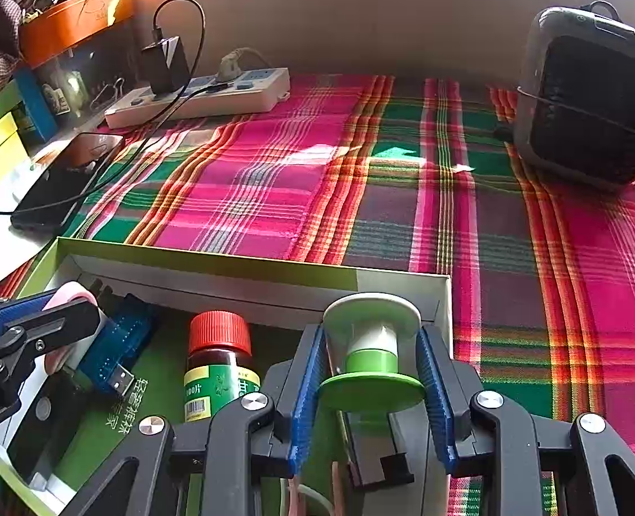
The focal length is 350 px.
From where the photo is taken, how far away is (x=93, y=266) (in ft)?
0.65

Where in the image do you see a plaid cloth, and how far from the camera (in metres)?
[595,265], 0.162 metres

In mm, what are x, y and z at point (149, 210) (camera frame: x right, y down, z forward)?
(-133, -36, 249)

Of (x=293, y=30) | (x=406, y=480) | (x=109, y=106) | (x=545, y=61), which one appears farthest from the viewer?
(x=109, y=106)

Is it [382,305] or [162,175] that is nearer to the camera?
[382,305]

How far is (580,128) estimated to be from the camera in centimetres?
17.8

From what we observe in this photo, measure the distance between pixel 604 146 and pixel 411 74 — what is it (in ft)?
0.92

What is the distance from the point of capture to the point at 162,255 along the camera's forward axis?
0.544 ft

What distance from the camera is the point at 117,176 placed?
0.30 metres

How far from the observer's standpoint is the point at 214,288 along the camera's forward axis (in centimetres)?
16.9

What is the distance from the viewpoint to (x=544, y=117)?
0.19m

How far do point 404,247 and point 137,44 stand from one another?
0.63 m

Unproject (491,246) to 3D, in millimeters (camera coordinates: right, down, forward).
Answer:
(101, -7, 184)

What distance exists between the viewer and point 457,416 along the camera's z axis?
0.07 metres

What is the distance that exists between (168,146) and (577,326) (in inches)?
14.49

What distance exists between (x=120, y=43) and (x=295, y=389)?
0.66 meters

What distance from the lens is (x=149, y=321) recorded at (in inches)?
6.58

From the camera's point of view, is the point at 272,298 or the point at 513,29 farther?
the point at 513,29
